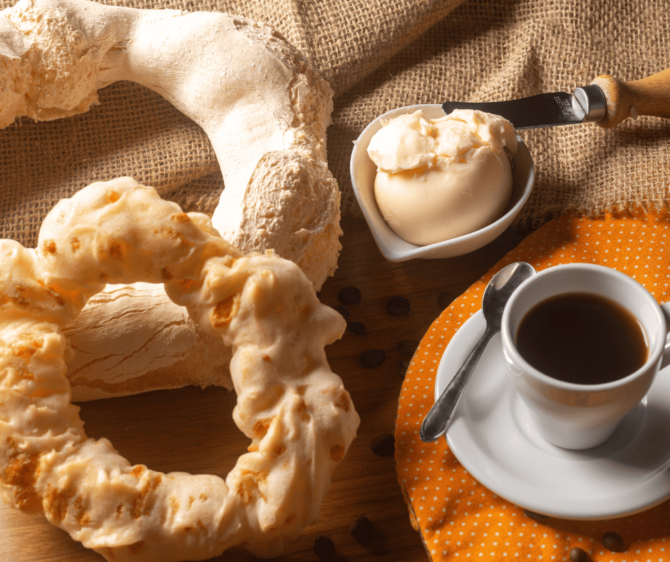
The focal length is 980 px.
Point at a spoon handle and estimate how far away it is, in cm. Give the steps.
Pixel: (452, 394)
Opposite edges: (425, 442), (490, 329)
Span in the image = √((490 - 425)² + (442 - 329)²) = 130 px
Physical span ≈ 6.1 cm
Distance = focal length · physical span / span in the image = 980 · 6.1 / 130 = 46.0 cm
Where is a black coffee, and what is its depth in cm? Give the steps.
Pixel: (581, 339)
Opposite edges: (519, 331), (646, 346)
Span in the image = √((646 - 519)² + (346 - 331)²) = 128 px
Physical span ≈ 5.6 cm
Distance = focal length · physical span / span in the image = 980 · 5.6 / 128 = 42.9 cm
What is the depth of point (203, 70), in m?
0.54
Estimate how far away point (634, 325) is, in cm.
42.5
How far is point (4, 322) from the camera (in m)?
0.43
